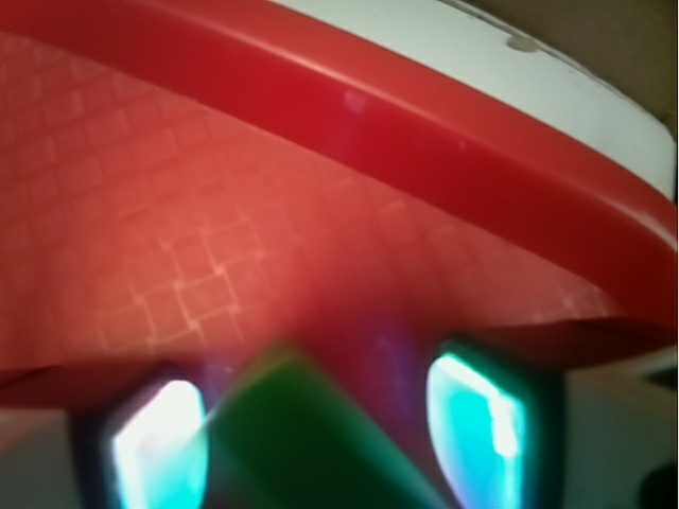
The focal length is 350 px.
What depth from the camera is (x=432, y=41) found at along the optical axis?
0.077 meters

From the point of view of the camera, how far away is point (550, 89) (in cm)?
7.7

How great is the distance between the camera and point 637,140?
0.255 feet

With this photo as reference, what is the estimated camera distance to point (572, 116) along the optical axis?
0.077 m
